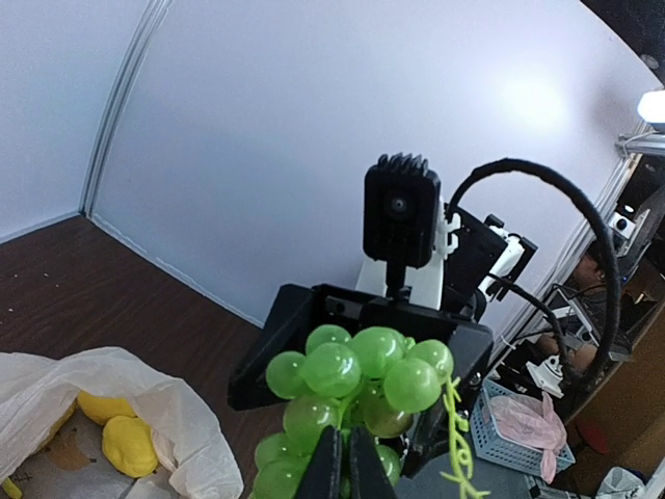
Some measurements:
Query: Between the spot at pixel (268, 342) and the spot at pixel (575, 178), which is nearer the lens?
Result: the spot at pixel (268, 342)
Query: what depth is the spot at pixel (294, 289) at
Result: 0.193 m
Query: Could you check if the spot at pixel (315, 128) is closer to the camera than 0.3 m?
Result: no
Query: What's the as-the-crow-flies distance from the spot at pixel (315, 128) to the spot at pixel (575, 178)?
Result: 0.527 m
Query: Looking at this photo, what's the depth of the spot at pixel (442, 23)?
Result: 0.528 m
Query: Quick one: depth of the spot at pixel (301, 154)?
Result: 0.639 m
Query: What's the depth of the spot at pixel (446, 173) in this frame?
Result: 0.618 m
